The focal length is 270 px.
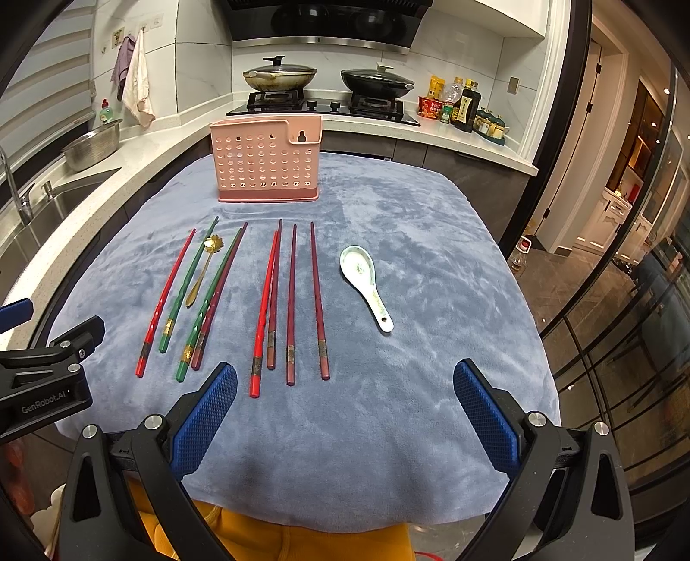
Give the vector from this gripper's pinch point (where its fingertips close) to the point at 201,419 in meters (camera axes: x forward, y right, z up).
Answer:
(-0.054, -0.052, -0.008)

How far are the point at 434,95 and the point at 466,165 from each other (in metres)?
0.587

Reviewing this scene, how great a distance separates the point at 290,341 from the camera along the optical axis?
25.6 centimetres

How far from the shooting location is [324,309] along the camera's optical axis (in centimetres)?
28.9

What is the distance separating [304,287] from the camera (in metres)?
0.308

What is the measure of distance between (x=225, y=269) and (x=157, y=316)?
10.5 centimetres

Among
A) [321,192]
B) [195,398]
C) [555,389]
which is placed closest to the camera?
[195,398]

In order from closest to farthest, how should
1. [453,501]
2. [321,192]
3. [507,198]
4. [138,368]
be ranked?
[453,501] < [138,368] < [321,192] < [507,198]

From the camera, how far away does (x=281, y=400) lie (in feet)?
0.708

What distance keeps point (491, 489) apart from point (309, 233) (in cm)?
38.0

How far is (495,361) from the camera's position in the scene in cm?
25.5

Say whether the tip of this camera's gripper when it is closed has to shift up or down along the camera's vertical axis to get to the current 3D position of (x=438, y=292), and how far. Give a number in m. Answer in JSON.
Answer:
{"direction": "up", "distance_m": 0.033}

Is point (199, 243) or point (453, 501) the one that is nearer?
point (453, 501)

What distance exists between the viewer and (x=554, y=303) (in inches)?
58.06

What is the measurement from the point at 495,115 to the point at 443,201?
1.051 metres

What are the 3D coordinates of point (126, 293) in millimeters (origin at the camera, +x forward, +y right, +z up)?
(264, -291, -5)

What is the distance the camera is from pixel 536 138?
0.805m

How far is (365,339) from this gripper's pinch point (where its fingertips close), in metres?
0.138

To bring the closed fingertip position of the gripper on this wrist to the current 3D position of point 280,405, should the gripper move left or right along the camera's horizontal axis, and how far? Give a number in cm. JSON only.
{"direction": "left", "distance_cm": 5.9}

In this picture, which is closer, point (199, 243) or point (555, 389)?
point (555, 389)

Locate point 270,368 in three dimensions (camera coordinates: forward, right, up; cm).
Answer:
(23.6, -7.2, -7.3)

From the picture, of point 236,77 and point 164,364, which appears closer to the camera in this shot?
point 164,364

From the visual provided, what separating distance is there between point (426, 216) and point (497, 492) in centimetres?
41.3

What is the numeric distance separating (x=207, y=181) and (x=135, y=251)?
0.249 metres

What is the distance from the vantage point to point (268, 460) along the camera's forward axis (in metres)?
0.176

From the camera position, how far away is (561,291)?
1.581m

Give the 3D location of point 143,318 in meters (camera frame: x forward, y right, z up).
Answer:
(0.250, -0.241, -0.033)
